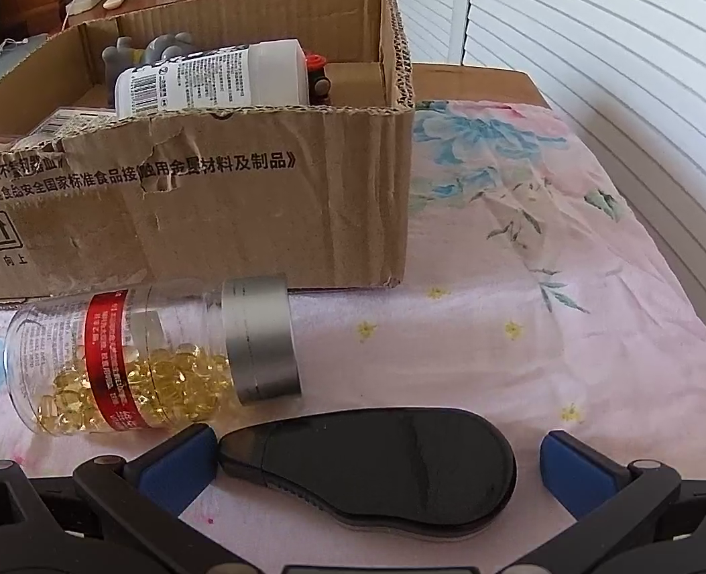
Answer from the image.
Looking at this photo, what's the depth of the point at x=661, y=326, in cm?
Roughly 17.3 centimetres.
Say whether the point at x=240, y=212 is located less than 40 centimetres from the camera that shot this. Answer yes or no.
yes
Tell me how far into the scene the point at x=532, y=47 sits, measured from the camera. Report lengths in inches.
The camera is 19.7 inches from the point at x=532, y=47.
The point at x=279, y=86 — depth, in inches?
Around 7.6 inches.
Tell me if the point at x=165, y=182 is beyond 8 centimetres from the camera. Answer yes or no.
yes
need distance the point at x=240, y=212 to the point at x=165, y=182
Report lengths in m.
0.027 metres
